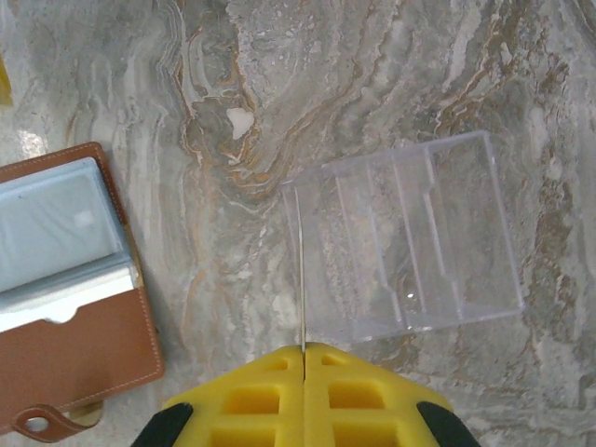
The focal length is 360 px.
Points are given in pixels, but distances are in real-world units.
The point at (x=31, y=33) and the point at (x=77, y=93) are 5.0 centimetres apart.
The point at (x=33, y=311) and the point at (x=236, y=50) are 21.6 centimetres apart.
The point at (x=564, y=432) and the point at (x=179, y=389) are 27.8 centimetres apart.
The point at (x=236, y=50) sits 25.2 centimetres from the camera.
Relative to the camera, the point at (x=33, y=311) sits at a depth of 22.6 centimetres.
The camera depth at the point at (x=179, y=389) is 24.1 centimetres.
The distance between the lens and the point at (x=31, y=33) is 24.0 centimetres.
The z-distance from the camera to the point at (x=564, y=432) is 26.3 centimetres.
